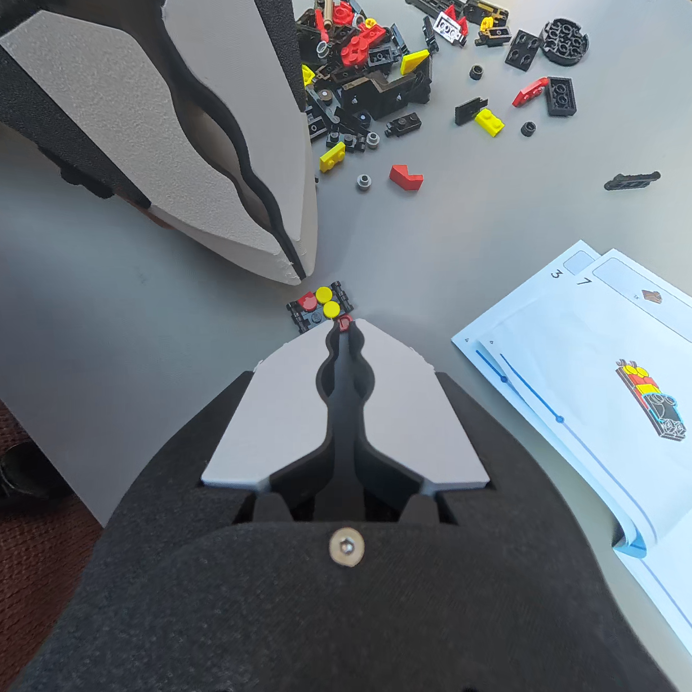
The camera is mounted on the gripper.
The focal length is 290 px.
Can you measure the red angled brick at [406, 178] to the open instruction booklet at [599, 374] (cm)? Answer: 13.7cm
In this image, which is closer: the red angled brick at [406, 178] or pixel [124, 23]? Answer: pixel [124, 23]
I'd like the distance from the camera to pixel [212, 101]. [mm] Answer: 89mm
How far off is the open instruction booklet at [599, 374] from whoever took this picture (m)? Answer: 0.137m
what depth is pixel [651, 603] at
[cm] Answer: 13.7cm
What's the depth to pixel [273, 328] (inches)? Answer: 5.7in
